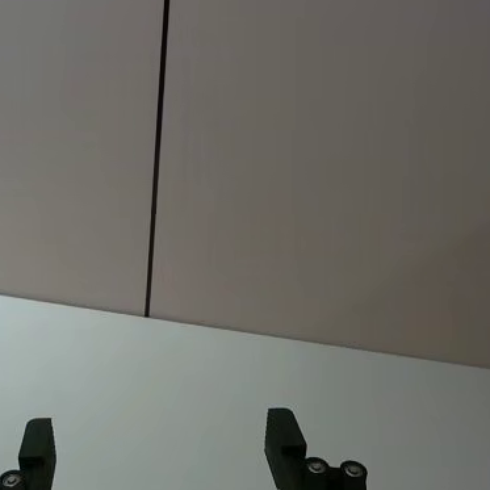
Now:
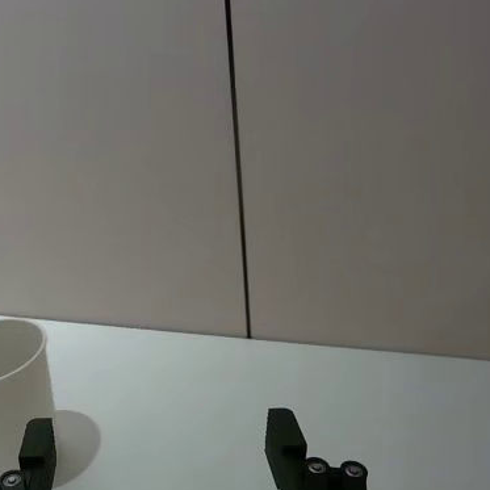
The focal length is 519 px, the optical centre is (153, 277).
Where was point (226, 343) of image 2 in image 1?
[125, 321]
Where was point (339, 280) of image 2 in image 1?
[246, 262]
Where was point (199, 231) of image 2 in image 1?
[105, 197]
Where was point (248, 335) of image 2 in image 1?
[146, 313]
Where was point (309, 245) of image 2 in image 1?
[221, 223]
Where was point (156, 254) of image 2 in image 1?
[54, 217]
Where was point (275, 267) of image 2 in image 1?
[183, 243]
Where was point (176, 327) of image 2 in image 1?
[68, 299]
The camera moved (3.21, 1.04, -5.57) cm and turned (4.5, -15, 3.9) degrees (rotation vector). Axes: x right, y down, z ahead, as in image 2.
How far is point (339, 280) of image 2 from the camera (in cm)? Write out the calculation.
Same point in image 1: (246, 262)
Lens distortion: small
With the camera's turn undone = (246, 262) rotated by (-4.5, 15, -3.9) degrees = (397, 292)
Parallax in x = 397 − 339 = 58 px
Pixels from centre = 397 − 153 = 244 px
Depth = (focal length × move right − pixels from centre × move ahead) ÷ parallax = (519 × 3.21 − 244 × (-5.57)) ÷ 58 = (1665.99 − (-1359.08)) ÷ 58 = 3025.07 ÷ 58 = 52.2 cm
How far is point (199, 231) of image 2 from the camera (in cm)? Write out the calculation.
Same point in image 1: (105, 197)
Lens distortion: small
With the camera's turn undone = (105, 197) rotated by (-4.5, 15, -3.9) degrees = (238, 237)
Parallax in x = 238 − 199 = 39 px
Pixels from centre = 238 − 153 = 85 px
Depth = (focal length × move right − pixels from centre × move ahead) ÷ parallax = (519 × 3.21 − 85 × (-5.57)) ÷ 39 = (1665.99 − (-473.45)) ÷ 39 = 2139.44 ÷ 39 = 54.9 cm
